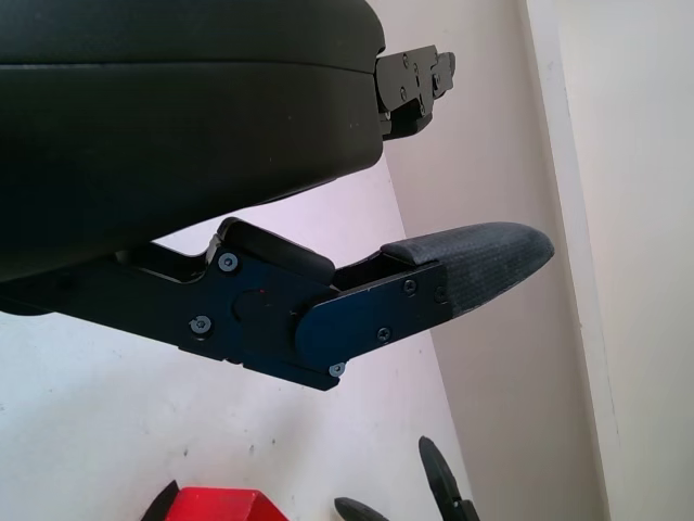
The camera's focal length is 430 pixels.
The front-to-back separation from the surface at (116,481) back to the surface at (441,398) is 532 mm.
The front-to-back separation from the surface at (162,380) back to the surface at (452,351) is 536 mm.
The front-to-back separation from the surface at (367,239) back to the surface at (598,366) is 136 mm.
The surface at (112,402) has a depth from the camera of 203 mm.
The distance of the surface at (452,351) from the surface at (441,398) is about 88 mm.
